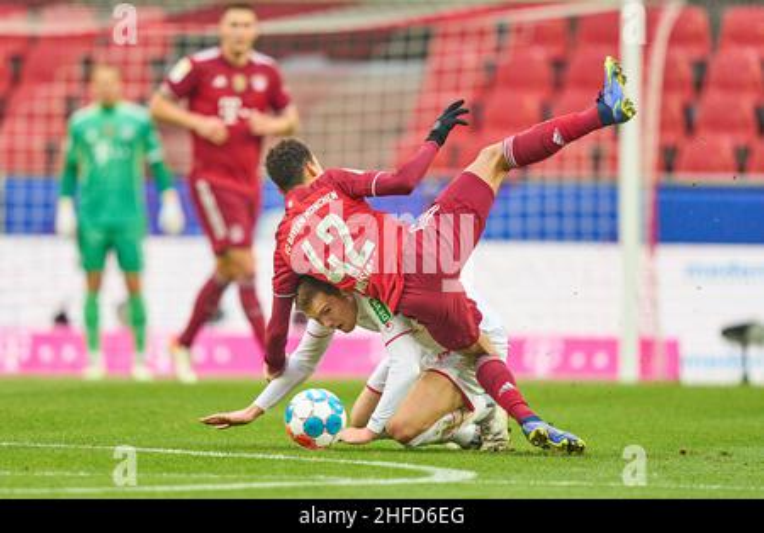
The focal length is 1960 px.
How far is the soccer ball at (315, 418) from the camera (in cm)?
845.3
